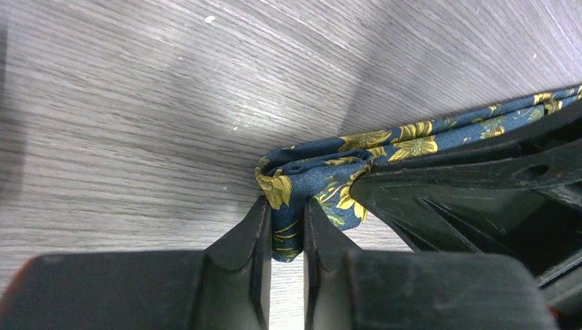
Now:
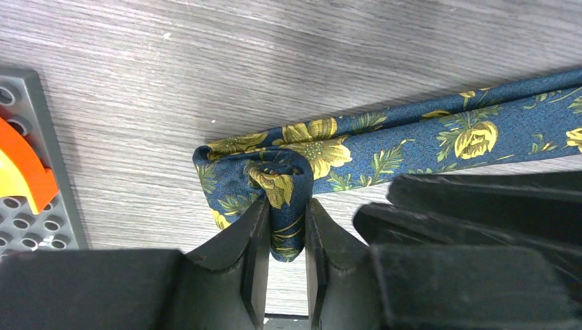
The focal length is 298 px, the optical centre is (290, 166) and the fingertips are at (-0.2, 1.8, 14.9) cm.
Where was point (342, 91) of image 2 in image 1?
[356, 106]
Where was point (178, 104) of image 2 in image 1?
[200, 104]
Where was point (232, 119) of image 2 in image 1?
[255, 128]
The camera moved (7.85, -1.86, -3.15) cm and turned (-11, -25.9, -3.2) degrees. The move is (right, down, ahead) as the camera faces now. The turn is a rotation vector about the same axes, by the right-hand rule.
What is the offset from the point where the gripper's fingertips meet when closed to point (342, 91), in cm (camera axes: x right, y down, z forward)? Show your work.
Same point in image 1: (356, 106)
Lens distortion: small
With the camera's turn undone = (356, 106) rotated by (11, 25.9, 3.2) degrees = (545, 27)
Disparity in x = 545 − 342 = 203 px
Pixels from centre = 545 − 290 = 255 px
Depth = (focal length × move right − pixels from centre × move ahead) ÷ disparity = (298 × 7.85 − 255 × (-3.15)) ÷ 203 = (2339.3 − (-803.25)) ÷ 203 = 3142.55 ÷ 203 = 15.5 cm
Right of the camera = (x − centre x) × depth ÷ focal length = (342 − 290) × 15.5 ÷ 298 = 2.7 cm
Down from the camera = (y − centre y) × depth ÷ focal length = (91 − 166) × 15.5 ÷ 298 = -3.9 cm
From the fingertips = (right, down, depth) − fingertips = (2.7, -3.9, 15.5) − (-0.2, 1.8, 14.9) = (2.9, -5.7, 0.6) cm
Between the fingers? no
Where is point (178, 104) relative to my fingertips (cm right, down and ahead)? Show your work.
Same point in image 1: (200, 104)
Lens distortion: small
With the camera's turn undone = (200, 104) rotated by (11, 25.9, 3.2) degrees = (342, 42)
Disparity in x = 342 − 178 = 164 px
Pixels from centre = 342 − 290 = 52 px
Depth = (focal length × move right − pixels from centre × move ahead) ÷ disparity = (298 × 7.85 − 52 × (-3.15)) ÷ 164 = (2339.3 − (-163.8)) ÷ 164 = 2503.1 ÷ 164 = 15.3 cm
Right of the camera = (x − centre x) × depth ÷ focal length = (178 − 290) × 15.3 ÷ 298 = -5.8 cm
Down from the camera = (y − centre y) × depth ÷ focal length = (104 − 166) × 15.3 ÷ 298 = -3.2 cm
From the fingertips = (right, down, depth) − fingertips = (-5.8, -3.2, 15.3) − (-0.2, 1.8, 14.9) = (-5.6, -5.0, 0.4) cm
Between the fingers? no
